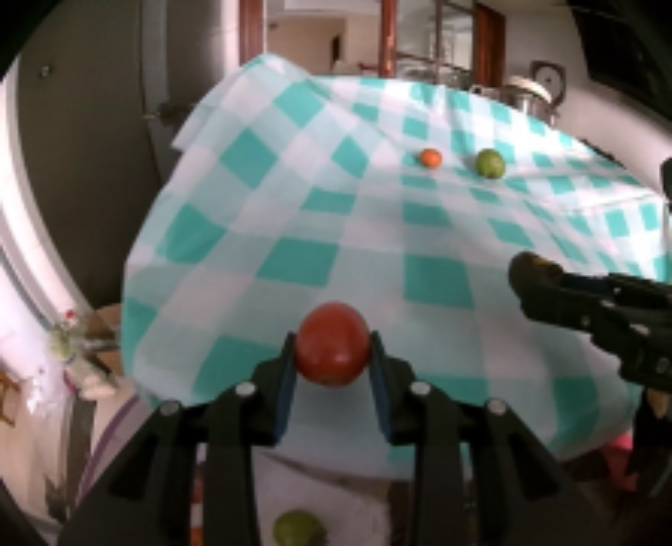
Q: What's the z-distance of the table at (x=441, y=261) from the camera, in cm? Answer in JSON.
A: {"answer_cm": 21.3}
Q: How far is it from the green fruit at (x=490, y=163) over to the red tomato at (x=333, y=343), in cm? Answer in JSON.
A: {"answer_cm": 48.8}
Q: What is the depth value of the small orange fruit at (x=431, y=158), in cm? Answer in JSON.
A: {"answer_cm": 41.5}
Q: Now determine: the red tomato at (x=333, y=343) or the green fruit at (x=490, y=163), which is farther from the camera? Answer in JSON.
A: {"answer": "green fruit"}
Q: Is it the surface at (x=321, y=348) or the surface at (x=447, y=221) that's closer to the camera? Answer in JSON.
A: {"answer": "surface at (x=321, y=348)"}
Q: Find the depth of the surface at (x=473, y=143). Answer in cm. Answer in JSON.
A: {"answer_cm": 45.9}
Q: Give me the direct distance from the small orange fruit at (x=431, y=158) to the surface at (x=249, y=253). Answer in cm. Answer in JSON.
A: {"answer_cm": 37.5}
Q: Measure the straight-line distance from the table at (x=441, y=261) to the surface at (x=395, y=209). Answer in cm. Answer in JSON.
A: {"answer_cm": 9.7}
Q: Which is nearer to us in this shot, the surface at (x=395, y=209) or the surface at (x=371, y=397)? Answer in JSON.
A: {"answer": "surface at (x=371, y=397)"}
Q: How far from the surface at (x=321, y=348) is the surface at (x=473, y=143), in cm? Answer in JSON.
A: {"answer_cm": 57.5}
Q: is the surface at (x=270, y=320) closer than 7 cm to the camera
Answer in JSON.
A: {"answer": false}
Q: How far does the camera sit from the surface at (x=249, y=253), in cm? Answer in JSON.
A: {"answer_cm": 21.7}
